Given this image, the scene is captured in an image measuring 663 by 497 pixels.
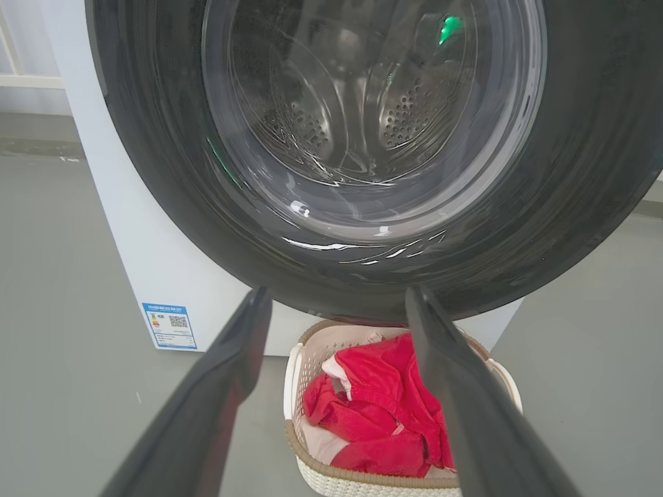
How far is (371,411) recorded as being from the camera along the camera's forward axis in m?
0.476

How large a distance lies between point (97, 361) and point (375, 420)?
53.1 cm

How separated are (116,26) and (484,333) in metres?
0.649

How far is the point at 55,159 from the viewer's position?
1.254 meters

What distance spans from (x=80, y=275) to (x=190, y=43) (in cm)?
70.4

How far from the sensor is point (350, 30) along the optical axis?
36.7 cm

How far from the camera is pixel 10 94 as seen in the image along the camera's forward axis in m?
1.264

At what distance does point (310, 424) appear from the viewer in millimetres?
500

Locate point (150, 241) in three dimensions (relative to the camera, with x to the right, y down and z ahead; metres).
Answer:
(-0.255, -0.010, 0.485)

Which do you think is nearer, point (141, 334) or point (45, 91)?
point (141, 334)

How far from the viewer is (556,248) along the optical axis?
330 mm

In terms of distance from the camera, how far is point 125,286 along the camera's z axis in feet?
2.569

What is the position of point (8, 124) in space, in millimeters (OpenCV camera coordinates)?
(-1207, -467, 1262)

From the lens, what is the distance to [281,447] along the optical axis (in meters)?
0.523

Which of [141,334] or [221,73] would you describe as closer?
[221,73]

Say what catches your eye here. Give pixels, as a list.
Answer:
- green glint (449, 28)

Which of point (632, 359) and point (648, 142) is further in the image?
point (632, 359)

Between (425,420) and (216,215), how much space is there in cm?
40.7
